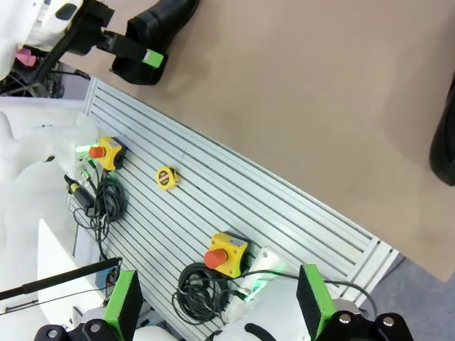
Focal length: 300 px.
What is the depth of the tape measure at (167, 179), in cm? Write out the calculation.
Real span: about 6.5 cm
Opposite edges: (159, 168), (174, 187)
Apparent span = sqrt((174 - 159)^2 + (187 - 168)^2) = 24 px
Distance = focal length * real span / apparent span = 300 * 6.5 / 24 = 81.2 cm
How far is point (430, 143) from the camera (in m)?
0.316
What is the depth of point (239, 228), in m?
0.677
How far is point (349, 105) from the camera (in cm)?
37.7
